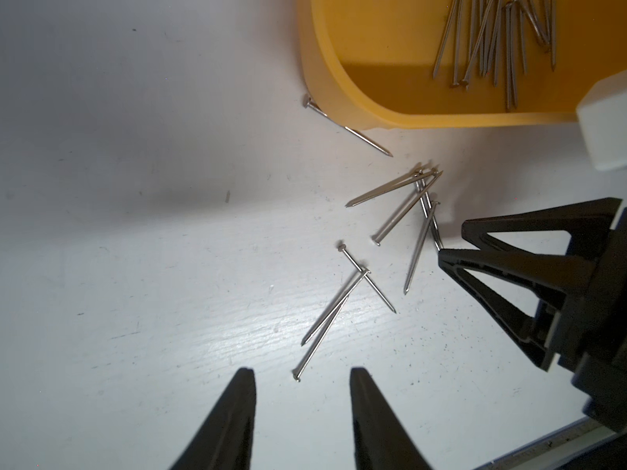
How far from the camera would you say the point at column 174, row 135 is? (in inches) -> Close to 6.2 in.
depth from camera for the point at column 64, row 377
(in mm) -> Roughly 161 mm from the viewpoint.
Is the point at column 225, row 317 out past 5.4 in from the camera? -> Yes
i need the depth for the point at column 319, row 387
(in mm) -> That's 212 mm.
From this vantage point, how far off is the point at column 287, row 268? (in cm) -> 19.1 cm or so.
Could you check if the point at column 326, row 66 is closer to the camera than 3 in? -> No
